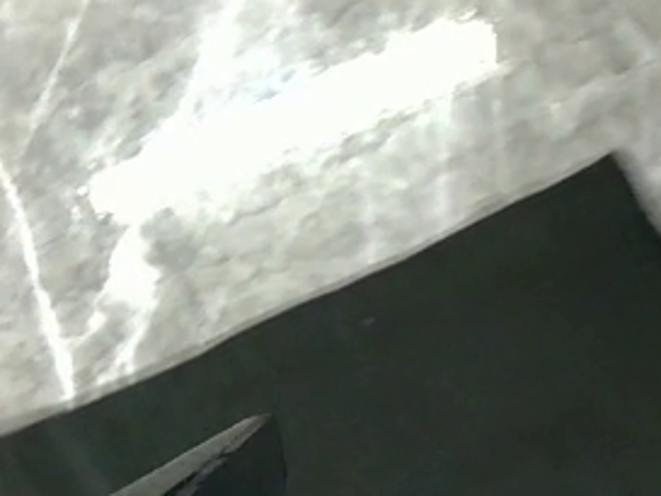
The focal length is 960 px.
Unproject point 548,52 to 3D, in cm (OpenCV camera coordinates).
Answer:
(4.3, -3.9, 18.7)

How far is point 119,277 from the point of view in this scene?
24.1cm

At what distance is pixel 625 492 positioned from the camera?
0.21 m

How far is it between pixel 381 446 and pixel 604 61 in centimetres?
10.3

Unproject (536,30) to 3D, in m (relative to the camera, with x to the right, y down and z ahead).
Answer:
(0.040, -0.043, 0.187)

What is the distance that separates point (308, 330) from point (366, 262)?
0.02m

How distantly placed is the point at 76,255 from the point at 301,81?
7.4 centimetres

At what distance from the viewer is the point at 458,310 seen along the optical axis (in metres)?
0.21

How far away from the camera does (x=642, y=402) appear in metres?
0.20

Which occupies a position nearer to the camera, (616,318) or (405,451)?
(616,318)

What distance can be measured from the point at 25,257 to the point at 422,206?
4.05 inches

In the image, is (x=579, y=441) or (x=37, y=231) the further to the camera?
(x=37, y=231)

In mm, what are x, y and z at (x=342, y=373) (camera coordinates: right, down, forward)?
(3, 30, 226)

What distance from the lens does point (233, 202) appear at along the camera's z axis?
0.734 feet

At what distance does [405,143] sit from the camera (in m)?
0.20

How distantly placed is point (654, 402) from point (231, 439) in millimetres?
104

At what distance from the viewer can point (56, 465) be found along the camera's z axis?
0.27 metres

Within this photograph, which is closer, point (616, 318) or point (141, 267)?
point (616, 318)

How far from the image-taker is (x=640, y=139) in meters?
0.18

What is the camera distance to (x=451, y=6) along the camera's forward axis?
192mm

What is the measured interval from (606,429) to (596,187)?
55mm
